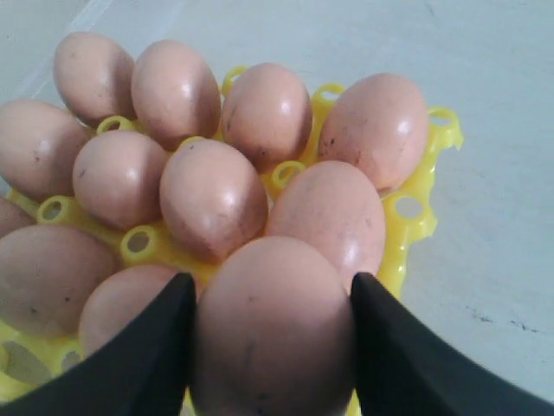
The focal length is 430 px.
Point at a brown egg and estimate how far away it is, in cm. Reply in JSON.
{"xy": [273, 337], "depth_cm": 8.4}
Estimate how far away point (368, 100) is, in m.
0.167
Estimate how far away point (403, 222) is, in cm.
16.2
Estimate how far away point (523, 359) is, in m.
0.171
